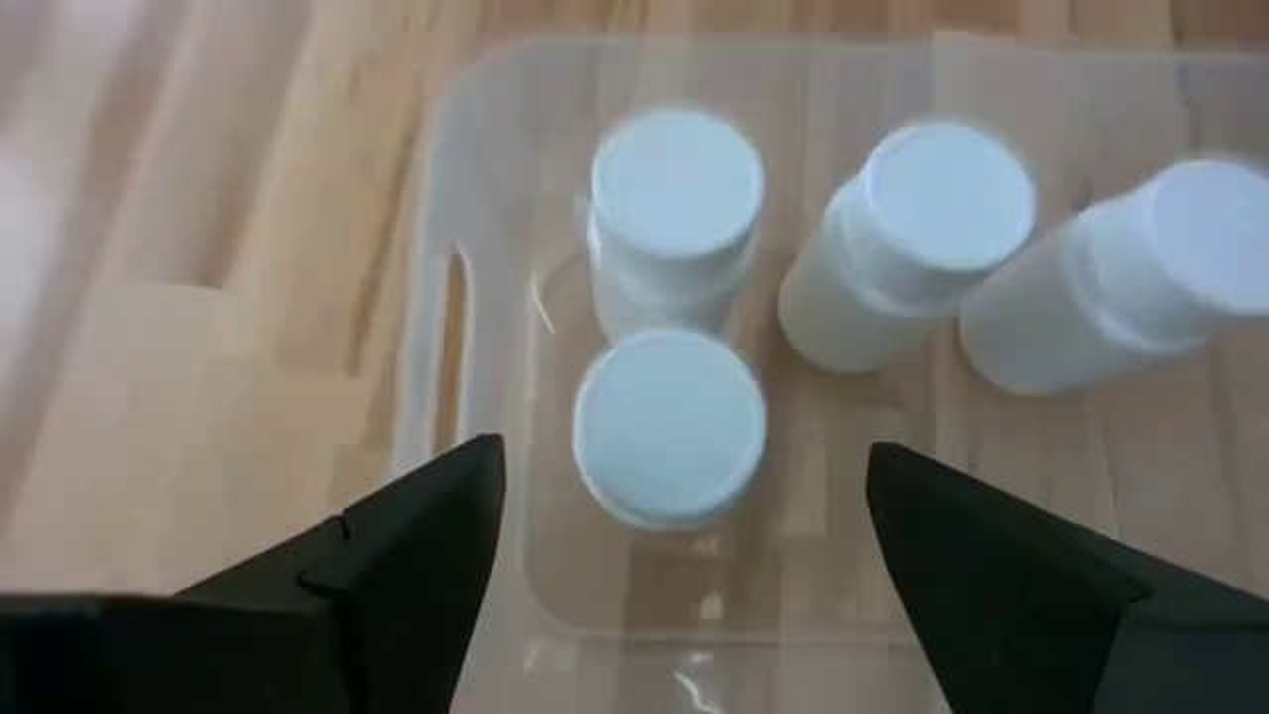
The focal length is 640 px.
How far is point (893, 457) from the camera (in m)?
0.10
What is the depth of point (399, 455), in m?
0.21
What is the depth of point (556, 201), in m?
0.23
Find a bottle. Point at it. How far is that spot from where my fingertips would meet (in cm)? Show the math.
Where the fingertips would meet: at (698, 474), depth ≈ 11.0 cm
Bottle: at (1121, 290), depth ≈ 14.4 cm
Ahead = object depth − fingertip depth = 14.4 − 11.0 = 3.4 cm
Right of the fingertips ≈ 9.9 cm
Down from the fingertips ≈ -3.5 cm
Distance = √(ahead² + right² + down²) = √(3.4² + 9.9² + (-3.5)²) = 11.0 cm
